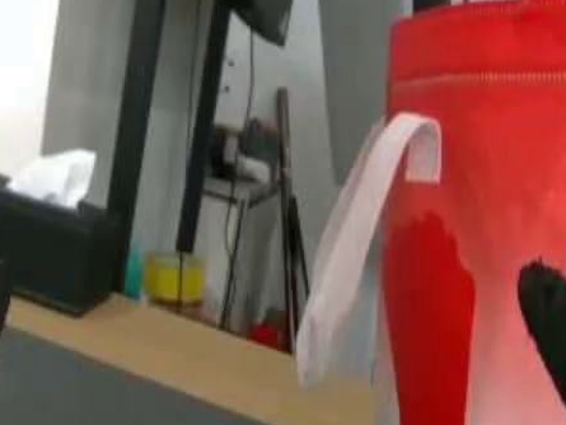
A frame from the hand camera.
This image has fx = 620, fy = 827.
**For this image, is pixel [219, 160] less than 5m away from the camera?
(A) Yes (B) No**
A

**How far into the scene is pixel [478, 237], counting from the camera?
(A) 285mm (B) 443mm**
A

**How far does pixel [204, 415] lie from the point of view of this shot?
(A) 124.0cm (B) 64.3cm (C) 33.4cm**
B

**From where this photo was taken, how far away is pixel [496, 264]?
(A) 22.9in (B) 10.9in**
B

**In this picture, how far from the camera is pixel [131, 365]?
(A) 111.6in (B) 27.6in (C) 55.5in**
B

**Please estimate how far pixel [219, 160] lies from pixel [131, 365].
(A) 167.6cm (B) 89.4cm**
A

